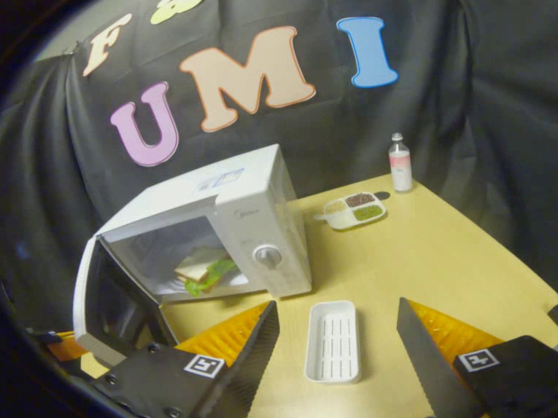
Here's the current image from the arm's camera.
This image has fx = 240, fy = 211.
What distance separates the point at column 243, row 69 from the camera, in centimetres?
59.2 centimetres.

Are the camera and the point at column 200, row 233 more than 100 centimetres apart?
No.

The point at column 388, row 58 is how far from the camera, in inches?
21.1 inches.

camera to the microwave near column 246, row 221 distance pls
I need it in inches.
13.3 inches.

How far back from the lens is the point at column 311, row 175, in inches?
30.4 inches.

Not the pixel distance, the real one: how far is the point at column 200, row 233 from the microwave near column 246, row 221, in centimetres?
42.8 centimetres.

